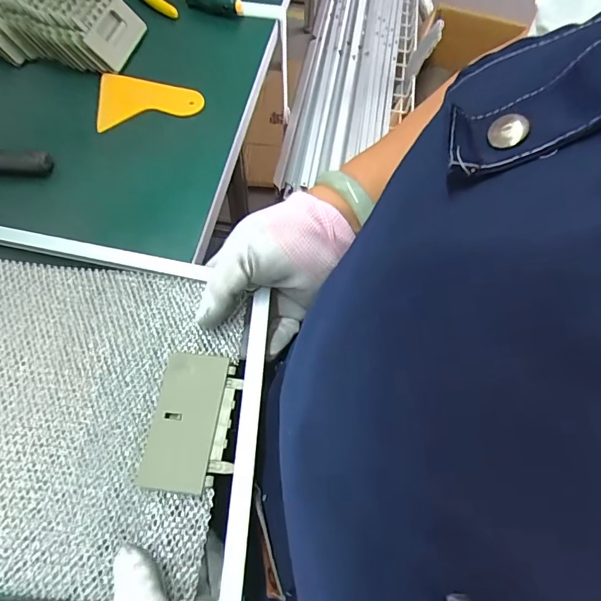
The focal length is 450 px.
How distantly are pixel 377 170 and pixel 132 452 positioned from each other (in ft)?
0.804

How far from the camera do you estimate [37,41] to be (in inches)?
17.49

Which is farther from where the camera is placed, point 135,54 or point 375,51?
point 375,51

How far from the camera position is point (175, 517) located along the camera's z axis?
0.258 m

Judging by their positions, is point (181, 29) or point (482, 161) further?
point (181, 29)

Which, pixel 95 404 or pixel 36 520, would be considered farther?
pixel 95 404

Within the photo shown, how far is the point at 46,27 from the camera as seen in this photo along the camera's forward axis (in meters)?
0.434

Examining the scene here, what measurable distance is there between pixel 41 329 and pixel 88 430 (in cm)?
8.4

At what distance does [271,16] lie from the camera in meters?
0.517

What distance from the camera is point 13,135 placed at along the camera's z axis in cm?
39.3

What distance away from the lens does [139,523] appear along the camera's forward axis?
0.845ft

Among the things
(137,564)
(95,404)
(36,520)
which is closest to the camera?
(137,564)

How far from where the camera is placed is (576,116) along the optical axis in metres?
0.149

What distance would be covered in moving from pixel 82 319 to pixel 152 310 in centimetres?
4.9

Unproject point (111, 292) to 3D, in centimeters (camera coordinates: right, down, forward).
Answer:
(-13.8, -0.6, 32.5)

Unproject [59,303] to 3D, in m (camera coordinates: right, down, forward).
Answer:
(-0.174, 0.002, 0.321)

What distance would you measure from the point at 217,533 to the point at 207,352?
0.385 ft

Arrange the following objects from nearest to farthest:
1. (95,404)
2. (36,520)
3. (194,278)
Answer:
(36,520), (95,404), (194,278)

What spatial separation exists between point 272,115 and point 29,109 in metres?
1.113

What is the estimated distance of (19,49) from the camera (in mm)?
451

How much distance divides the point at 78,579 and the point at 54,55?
473 mm

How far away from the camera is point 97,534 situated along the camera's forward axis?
25.5 cm

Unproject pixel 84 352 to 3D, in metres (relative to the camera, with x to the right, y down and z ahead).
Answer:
(-0.149, 0.036, 0.307)
